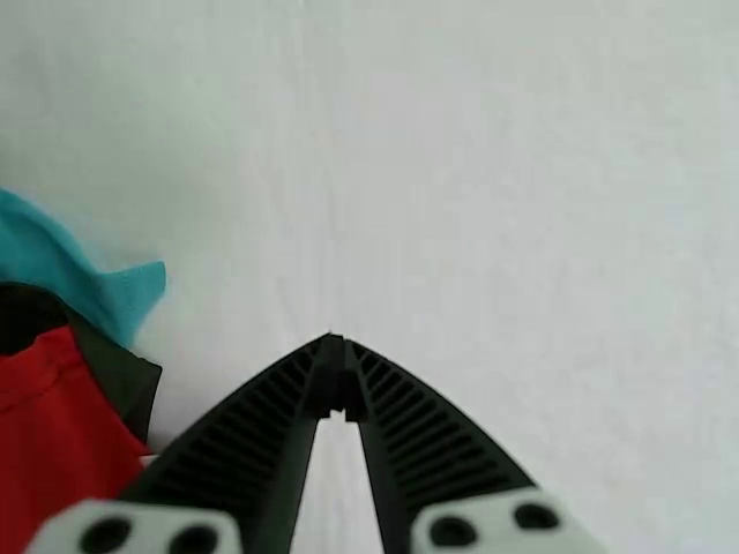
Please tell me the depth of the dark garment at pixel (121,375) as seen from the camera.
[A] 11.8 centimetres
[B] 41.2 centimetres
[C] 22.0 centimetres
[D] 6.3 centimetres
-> C
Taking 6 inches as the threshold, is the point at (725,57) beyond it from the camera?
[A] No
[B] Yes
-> B
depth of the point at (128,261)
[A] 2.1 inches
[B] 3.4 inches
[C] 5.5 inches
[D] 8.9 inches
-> D
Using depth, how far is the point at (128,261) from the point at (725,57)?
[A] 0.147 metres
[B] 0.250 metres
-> B
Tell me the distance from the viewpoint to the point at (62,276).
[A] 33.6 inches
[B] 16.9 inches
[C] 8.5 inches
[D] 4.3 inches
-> C
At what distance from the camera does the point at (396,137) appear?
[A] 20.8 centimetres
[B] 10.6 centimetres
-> A
